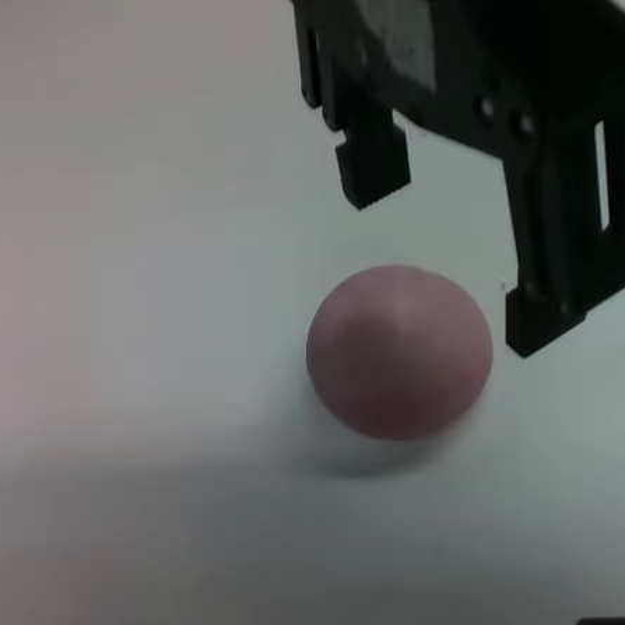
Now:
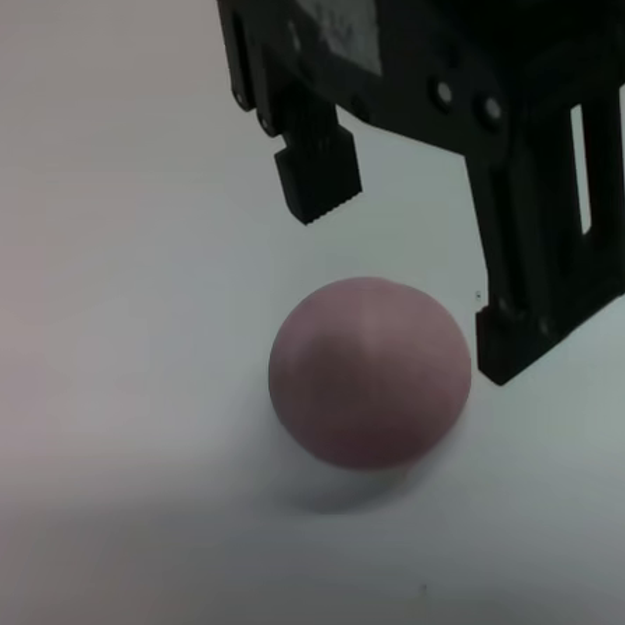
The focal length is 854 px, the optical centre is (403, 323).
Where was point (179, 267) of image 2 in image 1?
[225, 246]
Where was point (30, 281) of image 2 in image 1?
[86, 254]
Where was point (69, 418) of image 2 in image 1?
[119, 381]
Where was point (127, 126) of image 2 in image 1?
[181, 113]
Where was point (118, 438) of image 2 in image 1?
[163, 401]
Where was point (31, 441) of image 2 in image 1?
[84, 400]
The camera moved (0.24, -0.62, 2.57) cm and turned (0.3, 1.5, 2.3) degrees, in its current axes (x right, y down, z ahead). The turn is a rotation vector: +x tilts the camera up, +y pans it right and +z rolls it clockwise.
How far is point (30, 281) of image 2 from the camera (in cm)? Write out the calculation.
In image 1: (86, 254)
Lens distortion: small
With the camera's turn undone = (86, 254) rotated by (-0.3, -1.5, -2.3) degrees = (58, 271)
Disparity in x = 58 − 30 = 28 px
Pixels from centre = 58 − 403 = -345 px
Depth = (focal length × move right − pixels from centre × move ahead) ÷ disparity = (854 × 0.24 − (-345) × 2.57) ÷ 28 = (204.96 − (-886.65)) ÷ 28 = 1091.61 ÷ 28 = 39.0 cm
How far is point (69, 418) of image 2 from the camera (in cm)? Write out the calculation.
In image 1: (119, 381)
Lens distortion: small
With the camera's turn undone = (119, 381) rotated by (-0.3, -1.5, -2.3) degrees = (97, 398)
Disparity in x = 97 − 69 = 28 px
Pixels from centre = 97 − 403 = -306 px
Depth = (focal length × move right − pixels from centre × move ahead) ÷ disparity = (854 × 0.24 − (-306) × 2.57) ÷ 28 = (204.96 − (-786.42)) ÷ 28 = 991.38 ÷ 28 = 35.4 cm
